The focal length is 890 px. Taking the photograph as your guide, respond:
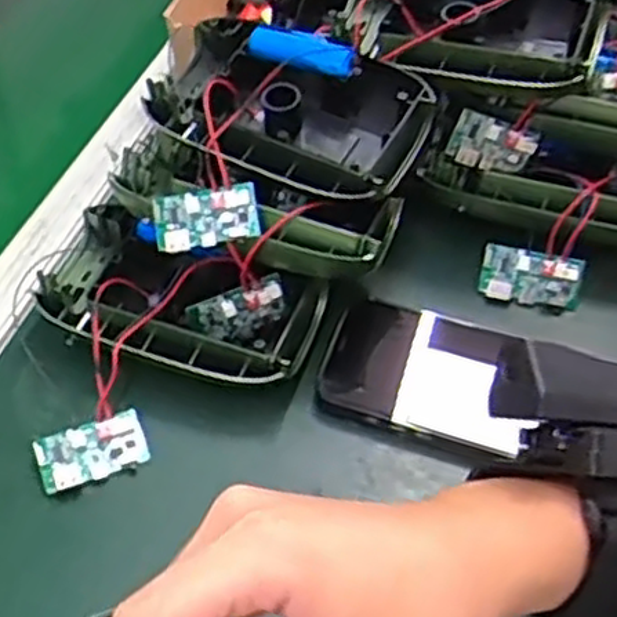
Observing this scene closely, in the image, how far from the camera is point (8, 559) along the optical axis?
16.83 inches

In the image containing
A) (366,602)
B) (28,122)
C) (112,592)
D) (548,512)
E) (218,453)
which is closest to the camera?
(366,602)

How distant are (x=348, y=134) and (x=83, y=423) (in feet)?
0.735

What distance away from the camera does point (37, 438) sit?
46.8cm

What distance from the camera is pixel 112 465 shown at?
18.15 inches

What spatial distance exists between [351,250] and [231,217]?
66mm

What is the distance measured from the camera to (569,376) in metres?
0.339

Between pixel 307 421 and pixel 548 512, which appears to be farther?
pixel 307 421

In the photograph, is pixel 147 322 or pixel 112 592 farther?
pixel 147 322

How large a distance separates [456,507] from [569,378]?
0.061 metres

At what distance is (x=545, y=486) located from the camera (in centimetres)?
35.0

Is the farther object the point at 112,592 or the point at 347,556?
the point at 112,592

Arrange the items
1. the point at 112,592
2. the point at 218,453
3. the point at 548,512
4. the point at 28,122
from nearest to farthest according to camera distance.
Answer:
the point at 548,512 → the point at 112,592 → the point at 218,453 → the point at 28,122

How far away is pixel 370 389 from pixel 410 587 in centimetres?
27.4

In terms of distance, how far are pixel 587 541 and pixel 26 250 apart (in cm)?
37.8

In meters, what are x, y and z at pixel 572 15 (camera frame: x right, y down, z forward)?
(0.158, -0.177, 0.544)

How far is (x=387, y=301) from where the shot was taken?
0.531 metres

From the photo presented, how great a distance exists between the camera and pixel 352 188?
476 mm

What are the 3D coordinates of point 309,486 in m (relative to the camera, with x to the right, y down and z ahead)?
(-0.001, 0.089, 0.463)

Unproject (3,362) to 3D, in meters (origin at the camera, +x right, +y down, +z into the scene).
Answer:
(-0.169, 0.030, 0.483)

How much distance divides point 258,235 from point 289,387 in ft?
0.273

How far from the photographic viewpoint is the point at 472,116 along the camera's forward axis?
1.761 feet

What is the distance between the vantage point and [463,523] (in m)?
0.324
